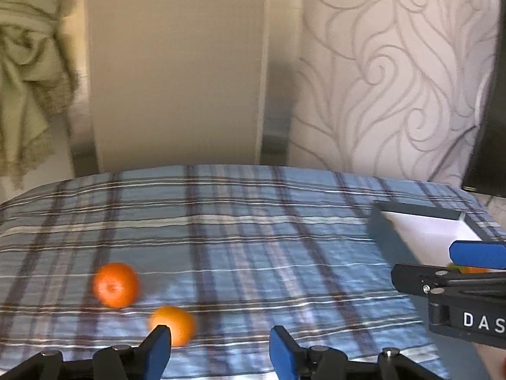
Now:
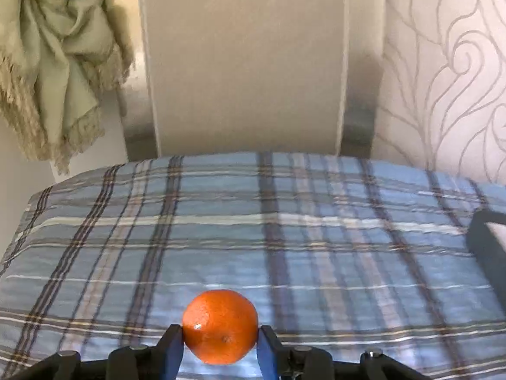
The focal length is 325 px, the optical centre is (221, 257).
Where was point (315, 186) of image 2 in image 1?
[233, 190]
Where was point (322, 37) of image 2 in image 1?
[243, 61]
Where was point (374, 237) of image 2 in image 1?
[282, 230]
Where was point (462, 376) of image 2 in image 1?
[357, 330]
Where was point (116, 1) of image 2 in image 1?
[66, 32]
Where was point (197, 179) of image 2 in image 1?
[134, 190]
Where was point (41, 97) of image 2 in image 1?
[2, 121]
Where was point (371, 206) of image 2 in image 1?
[281, 205]
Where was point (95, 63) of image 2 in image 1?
[46, 88]
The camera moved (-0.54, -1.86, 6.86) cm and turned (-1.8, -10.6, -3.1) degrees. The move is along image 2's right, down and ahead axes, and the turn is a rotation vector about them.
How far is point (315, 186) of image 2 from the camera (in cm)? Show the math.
Match in image 1: (233, 190)
Lens distortion: too large to triangulate
Depth ≈ 34.7 cm
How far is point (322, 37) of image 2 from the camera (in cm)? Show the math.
Match in image 1: (243, 61)
Lens distortion: too large to triangulate
Depth ≈ 35.5 cm
